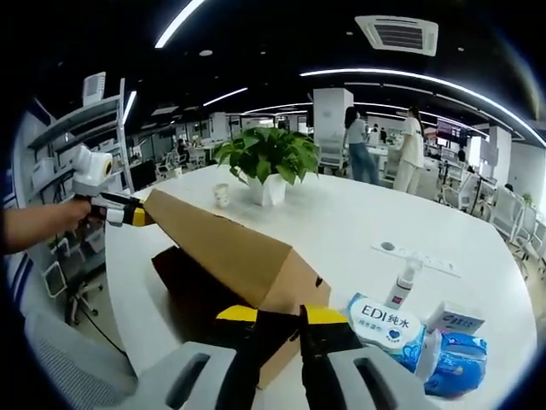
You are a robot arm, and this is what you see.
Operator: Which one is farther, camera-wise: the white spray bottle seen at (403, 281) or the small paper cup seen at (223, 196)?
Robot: small paper cup
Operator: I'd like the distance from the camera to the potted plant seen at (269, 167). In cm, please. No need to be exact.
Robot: 53
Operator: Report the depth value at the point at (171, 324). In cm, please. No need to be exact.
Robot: 24
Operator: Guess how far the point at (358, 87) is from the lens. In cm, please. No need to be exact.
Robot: 407
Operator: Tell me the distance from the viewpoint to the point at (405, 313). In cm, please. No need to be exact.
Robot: 19
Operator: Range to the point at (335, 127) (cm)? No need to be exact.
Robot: 479
